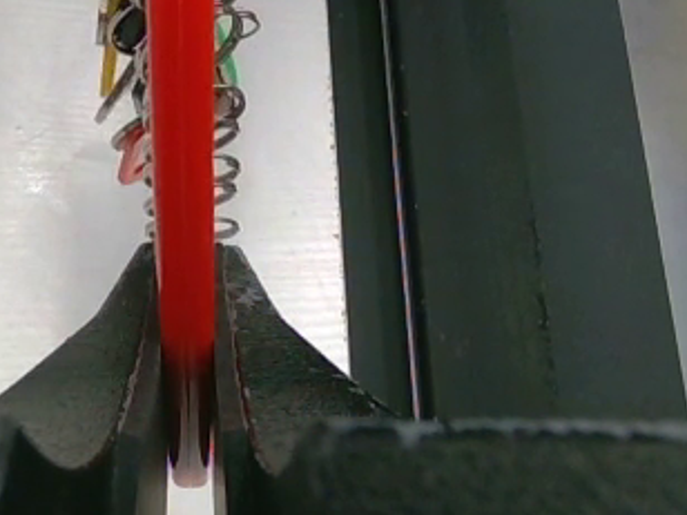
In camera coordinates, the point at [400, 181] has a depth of 44.5 centimeters.
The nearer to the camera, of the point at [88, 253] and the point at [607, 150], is the point at [88, 253].
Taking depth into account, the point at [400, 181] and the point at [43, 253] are 17.8 centimeters apart.
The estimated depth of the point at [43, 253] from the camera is 37.7 centimeters.
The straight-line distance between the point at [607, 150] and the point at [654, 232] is 4.7 centimeters.
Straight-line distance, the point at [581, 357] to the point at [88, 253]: 23.7 centimeters.
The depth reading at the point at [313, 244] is 41.9 centimeters.
